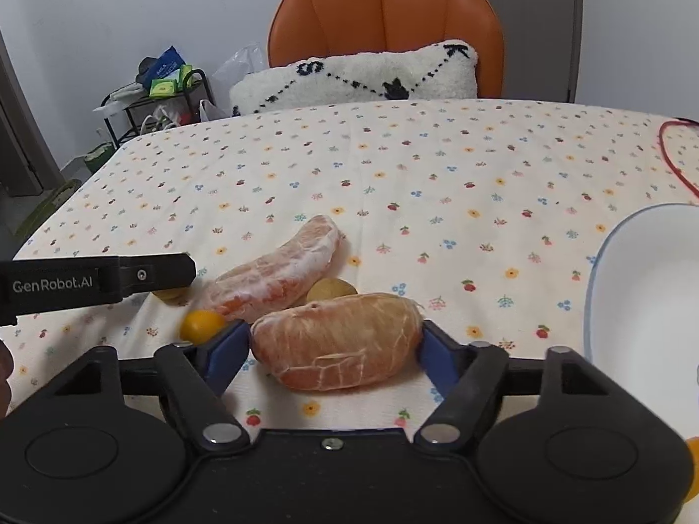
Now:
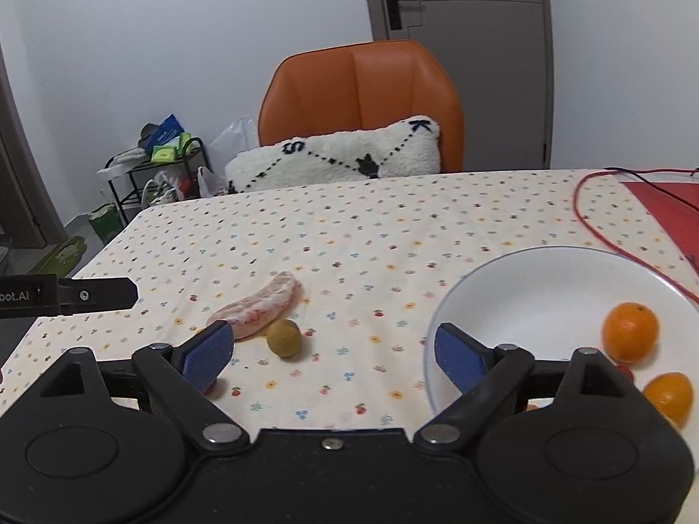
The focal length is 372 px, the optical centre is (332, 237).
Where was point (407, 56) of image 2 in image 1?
out of view
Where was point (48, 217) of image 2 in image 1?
[44, 163]
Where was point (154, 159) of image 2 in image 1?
[152, 93]
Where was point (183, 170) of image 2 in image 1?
[184, 104]
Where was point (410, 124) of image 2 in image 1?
[445, 48]
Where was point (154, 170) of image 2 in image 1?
[153, 105]
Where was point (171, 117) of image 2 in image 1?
[171, 49]
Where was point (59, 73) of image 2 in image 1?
[52, 14]
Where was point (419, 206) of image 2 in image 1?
[488, 135]
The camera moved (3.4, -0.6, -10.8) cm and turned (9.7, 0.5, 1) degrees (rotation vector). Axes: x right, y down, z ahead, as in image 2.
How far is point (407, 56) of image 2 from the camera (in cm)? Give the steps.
Same point in image 1: out of view, so can't triangulate
Estimated depth ≈ 80.5 cm
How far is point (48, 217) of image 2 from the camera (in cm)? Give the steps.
Same point in image 1: (44, 163)
Lens distortion: too large to triangulate
Estimated depth ≈ 220.5 cm
